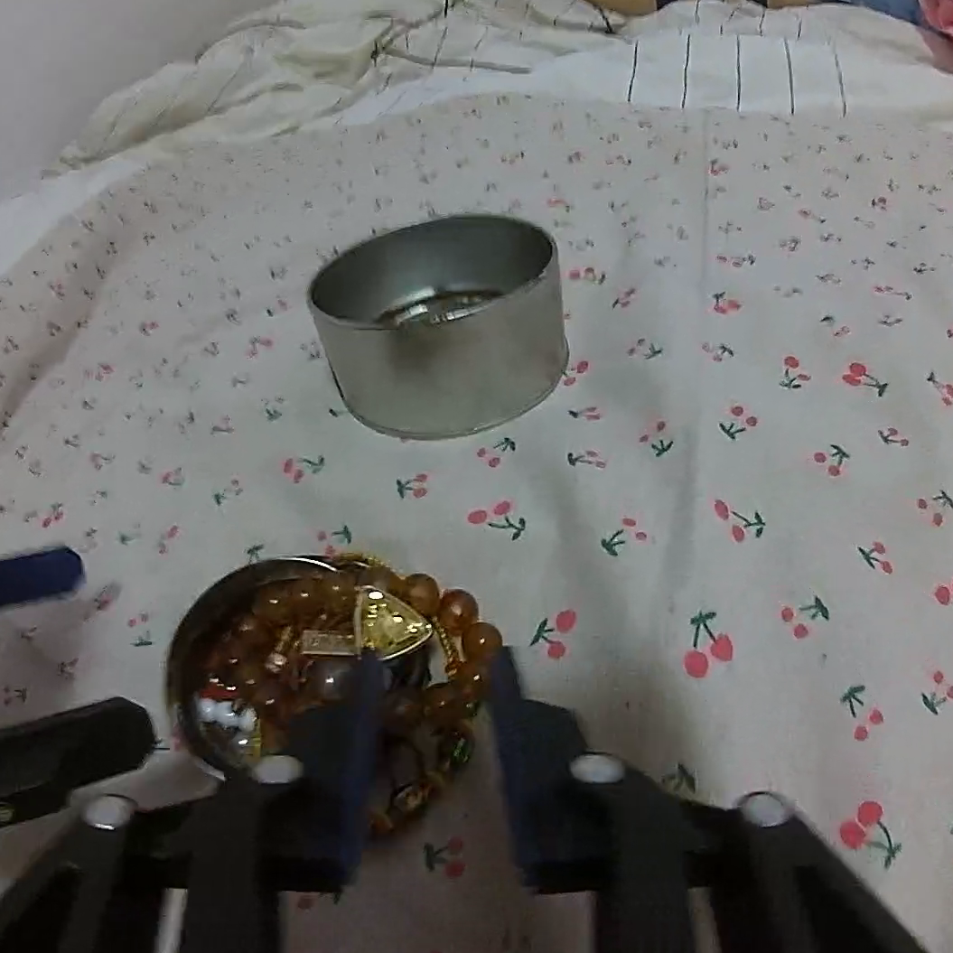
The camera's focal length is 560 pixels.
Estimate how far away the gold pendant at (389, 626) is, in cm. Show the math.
Actual span ≈ 2.0 cm
Endpoints: (354, 616), (430, 638)
Span in pixels = √((430 - 354)² + (638 - 616)²) = 79 px
Distance = focal length · actual span / span in pixels = 560 · 2.0 / 79 = 14.2 cm
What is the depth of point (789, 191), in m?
0.233
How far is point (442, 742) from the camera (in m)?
0.136
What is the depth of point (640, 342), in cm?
19.6
